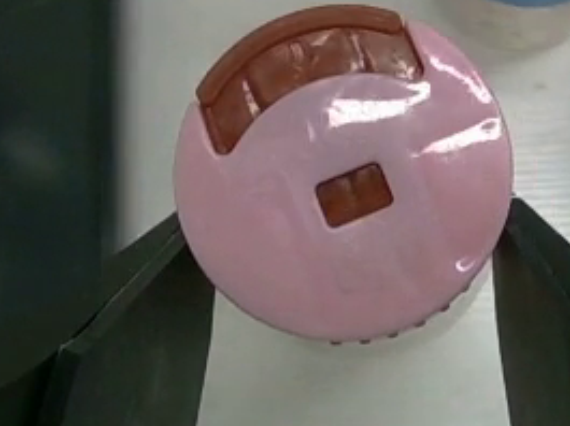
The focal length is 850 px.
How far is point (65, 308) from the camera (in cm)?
9.7
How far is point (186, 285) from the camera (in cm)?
12.4
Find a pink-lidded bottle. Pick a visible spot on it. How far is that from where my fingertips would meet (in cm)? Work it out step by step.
Where the fingertips would meet: pixel (353, 223), depth: about 14.9 cm
Pink-lidded bottle: pixel (343, 171), depth: about 11.6 cm
Forward = object depth - fingertip depth = 11.6 - 14.9 = -3.3 cm
Right of the fingertips: about 0.0 cm
Down from the fingertips: about -1.1 cm
Straight-line distance = sqrt(forward^2 + right^2 + down^2) = sqrt((-3.3)^2 + 0.0^2 + (-1.1)^2) = 3.5 cm
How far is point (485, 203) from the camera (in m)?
0.118
